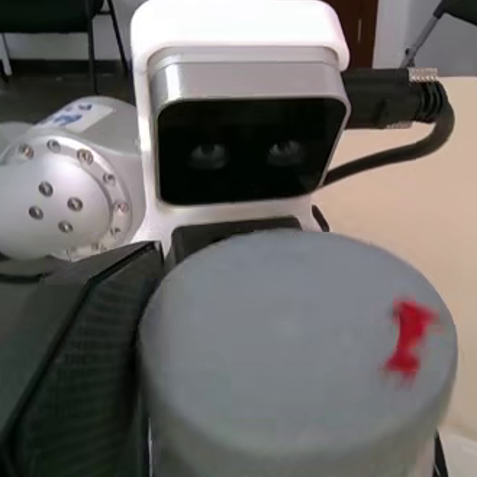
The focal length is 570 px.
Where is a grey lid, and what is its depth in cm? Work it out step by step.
Pixel: (270, 331)
Opposite edges: (142, 361), (455, 361)
Apparent size = 455 - 142 = 313 px
Real size ≈ 4.2 cm
Depth = focal length · real size / apparent size = 570 · 4.2 / 313 = 7.6 cm
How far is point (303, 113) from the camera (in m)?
0.122
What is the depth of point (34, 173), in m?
0.209
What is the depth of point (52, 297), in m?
0.069
